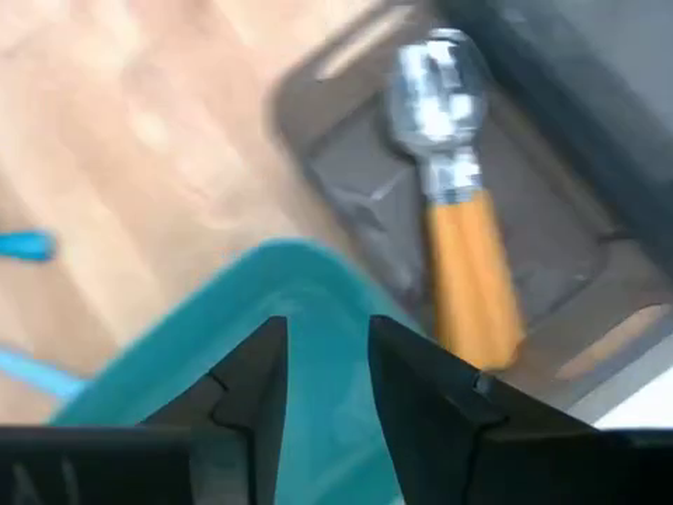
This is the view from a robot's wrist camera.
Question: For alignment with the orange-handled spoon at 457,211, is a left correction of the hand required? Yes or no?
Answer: No.

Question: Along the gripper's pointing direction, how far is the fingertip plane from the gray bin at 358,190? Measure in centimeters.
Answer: 18.9 cm.

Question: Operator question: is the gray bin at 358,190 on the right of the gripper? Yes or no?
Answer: Yes.

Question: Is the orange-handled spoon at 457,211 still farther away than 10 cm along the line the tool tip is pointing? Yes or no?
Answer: Yes.

